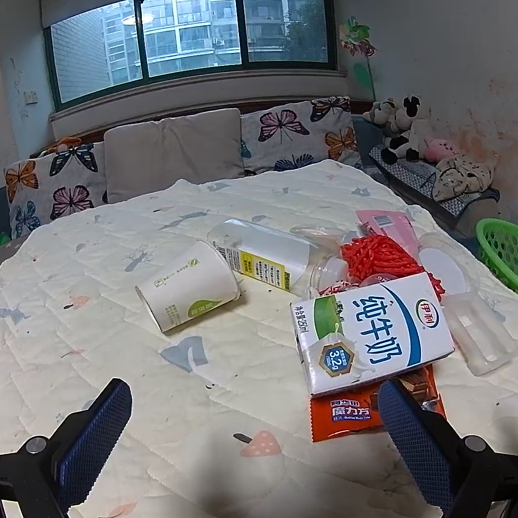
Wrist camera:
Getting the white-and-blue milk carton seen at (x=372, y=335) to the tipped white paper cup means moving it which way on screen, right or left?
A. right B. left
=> B
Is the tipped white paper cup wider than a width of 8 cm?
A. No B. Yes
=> A
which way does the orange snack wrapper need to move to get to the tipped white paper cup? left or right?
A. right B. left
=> B
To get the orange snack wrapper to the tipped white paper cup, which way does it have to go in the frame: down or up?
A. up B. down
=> A
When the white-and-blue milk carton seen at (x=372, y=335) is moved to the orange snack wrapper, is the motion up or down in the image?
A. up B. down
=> B
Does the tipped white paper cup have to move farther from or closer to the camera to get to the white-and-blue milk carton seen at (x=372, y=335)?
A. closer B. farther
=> A
